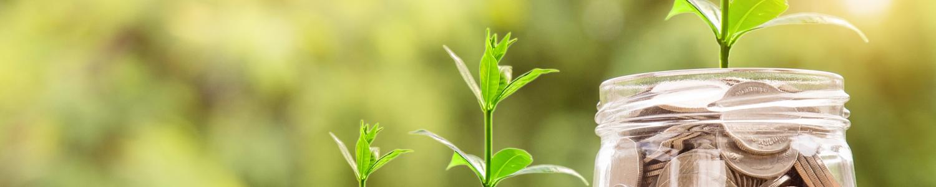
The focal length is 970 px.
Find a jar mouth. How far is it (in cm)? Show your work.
Position in the image: (722, 96)
Opposite edges: (601, 98), (846, 95)
Size in pixels = sqrt((846 - 601)**2 + (98 - 95)**2) = 245 px
Real size ~ 7.3 cm
Distance = focal length * real size / size in pixels = 970 * 7.3 / 245 = 28.9 cm
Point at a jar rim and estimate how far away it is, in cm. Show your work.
Position in the image: (718, 71)
Opposite edges: (602, 82), (840, 75)
Size in pixels = sqrt((840 - 602)**2 + (82 - 75)**2) = 238 px
Real size ~ 7.0 cm
Distance = focal length * real size / size in pixels = 970 * 7.0 / 238 = 28.5 cm
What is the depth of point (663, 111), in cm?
29.2
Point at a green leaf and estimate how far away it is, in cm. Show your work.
Position in the image: (807, 22)
Opposite edges: (735, 37), (864, 33)
Size in pixels = sqrt((864 - 735)**2 + (37 - 33)**2) = 129 px
Real size ~ 3.9 cm
Distance = focal length * real size / size in pixels = 970 * 3.9 / 129 = 29.3 cm
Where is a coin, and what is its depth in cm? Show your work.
Position in the image: (755, 160)
Opposite edges: (718, 148), (792, 166)
Size in pixels = sqrt((792 - 718)**2 + (166 - 148)**2) = 76 px
Real size ~ 2.2 cm
Distance = focal length * real size / size in pixels = 970 * 2.2 / 76 = 28.1 cm
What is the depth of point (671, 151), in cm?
28.6
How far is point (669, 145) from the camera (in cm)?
28.8
